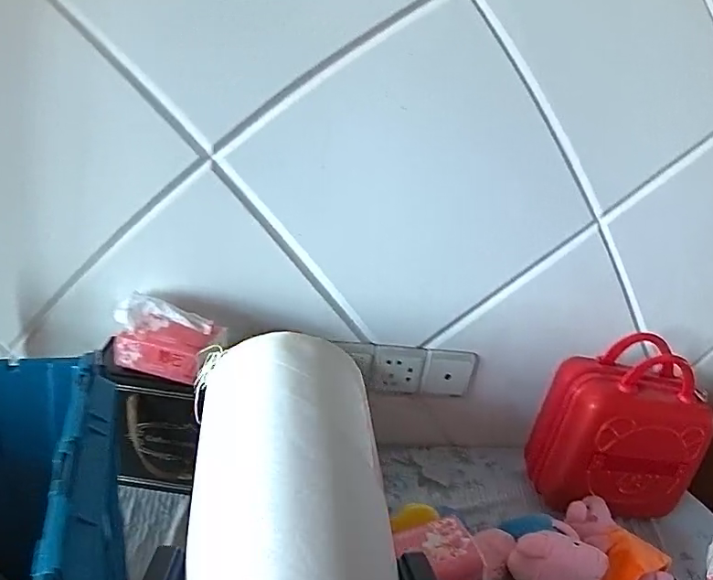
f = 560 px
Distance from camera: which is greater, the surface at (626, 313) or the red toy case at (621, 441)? Looks like the surface at (626, 313).
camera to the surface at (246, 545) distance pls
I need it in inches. Roughly 3.6 inches from the viewpoint.
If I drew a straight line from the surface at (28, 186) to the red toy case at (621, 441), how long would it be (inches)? Around 36.2 inches.
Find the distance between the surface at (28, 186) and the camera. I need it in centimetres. Looks like 66.2 centimetres.
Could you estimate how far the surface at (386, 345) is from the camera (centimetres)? It's roughly 86.3 centimetres from the lens.
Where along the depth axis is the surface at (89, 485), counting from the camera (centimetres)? About 31.8 centimetres.
